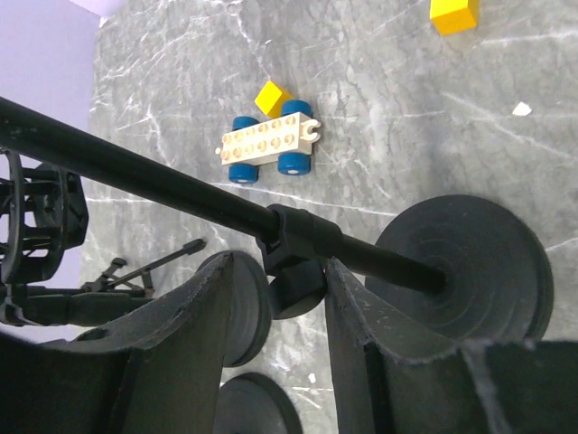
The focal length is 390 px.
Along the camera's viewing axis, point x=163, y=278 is 467 millimeters out.
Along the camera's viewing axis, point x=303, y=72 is 369 millimeters out.
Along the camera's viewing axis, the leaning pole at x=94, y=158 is 107 millimeters out.
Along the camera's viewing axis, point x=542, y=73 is 237 millimeters out.
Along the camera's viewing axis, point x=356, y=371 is 73 millimeters out.
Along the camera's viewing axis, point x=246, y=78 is 424 millimeters out.
